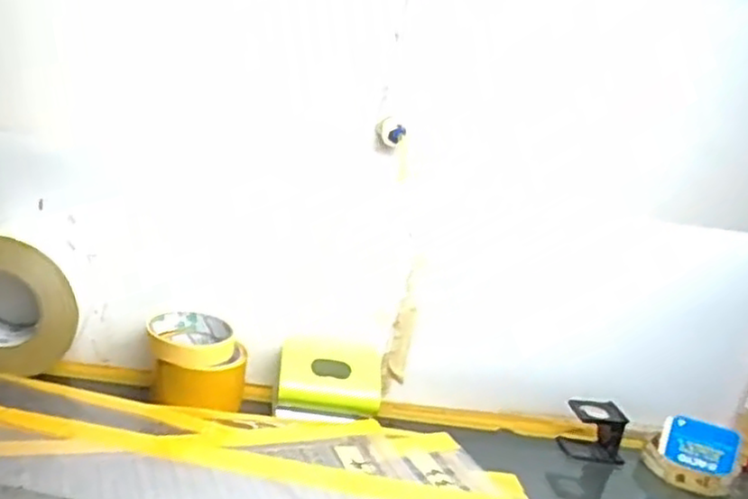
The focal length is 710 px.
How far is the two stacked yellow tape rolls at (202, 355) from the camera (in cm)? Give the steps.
Opposite edges: (196, 312), (196, 408)
True span ≈ 9.3 cm
Span in the image = 408 − 312 = 96 px
Distance from the camera = focal length × true span ÷ span in the image = 710 × 9.3 ÷ 96 = 68.8 cm
